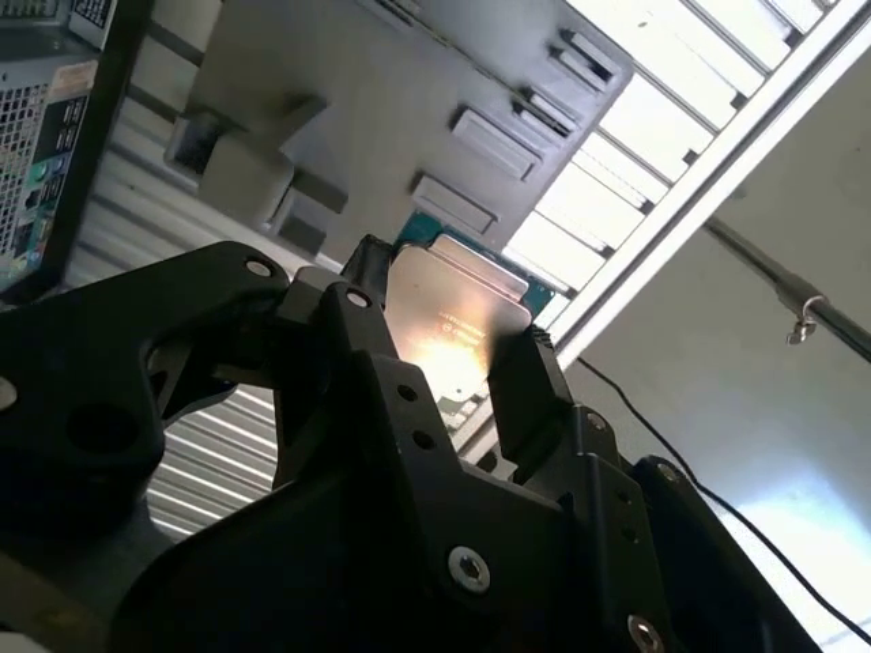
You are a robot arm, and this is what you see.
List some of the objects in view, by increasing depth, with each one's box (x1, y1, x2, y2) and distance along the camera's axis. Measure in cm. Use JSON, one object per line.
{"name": "black desktop computer", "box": [0, 0, 150, 303], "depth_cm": 27.4}
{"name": "gray plastic panel", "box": [188, 0, 633, 260], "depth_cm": 32.1}
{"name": "black metal pole", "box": [705, 216, 871, 363], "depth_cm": 51.5}

